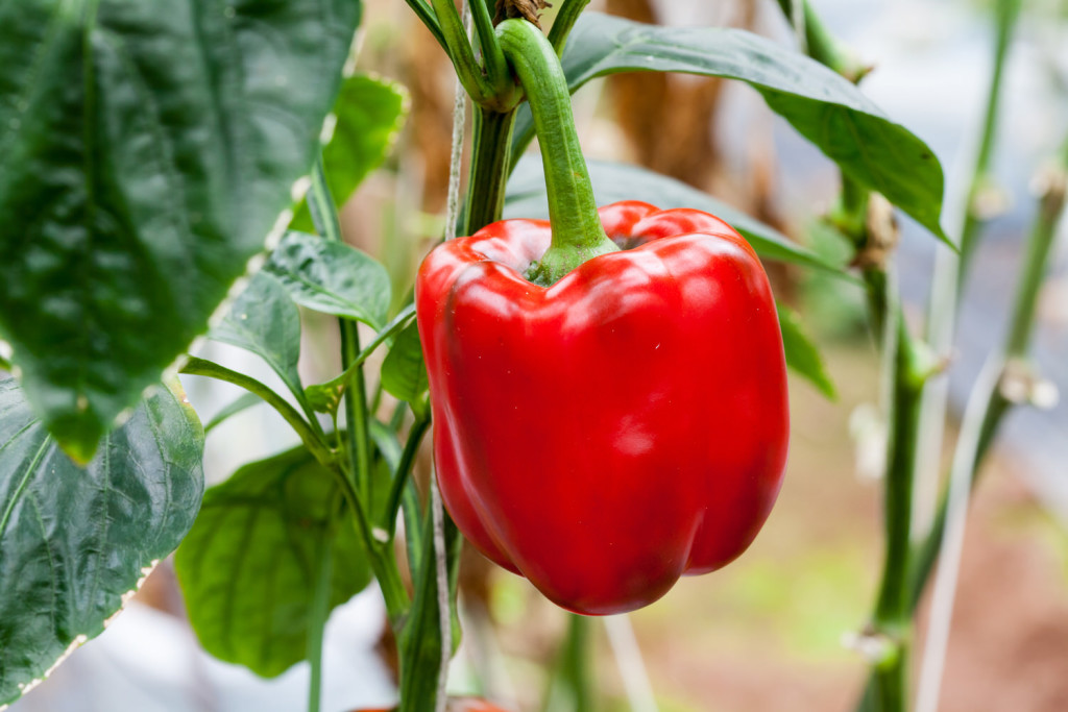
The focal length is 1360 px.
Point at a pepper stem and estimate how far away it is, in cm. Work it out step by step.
Pixel: (557, 152)
Edges: (525, 20), (580, 264)
Apparent size = √((580 - 525)² + (264 - 20)²) = 250 px
Physical size ≈ 5.5 cm
Depth = focal length × physical size / apparent size = 1360 × 5.5 / 250 = 29.9 cm
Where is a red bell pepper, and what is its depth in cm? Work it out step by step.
Pixel: (604, 388)
Edges: (518, 20), (651, 602)
Apparent size = √((651 - 518)² + (602 - 20)²) = 597 px
Physical size ≈ 13.0 cm
Depth = focal length × physical size / apparent size = 1360 × 13.0 / 597 = 29.6 cm
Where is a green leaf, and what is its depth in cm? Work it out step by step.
Pixel: (780, 90)
Edges: (575, 26), (940, 167)
Apparent size = √((940 - 575)² + (167 - 26)²) = 391 px
Physical size ≈ 10.1 cm
Depth = focal length × physical size / apparent size = 1360 × 10.1 / 391 = 35.1 cm
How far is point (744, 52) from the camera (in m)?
0.33
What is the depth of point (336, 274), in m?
0.35
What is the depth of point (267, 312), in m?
0.35
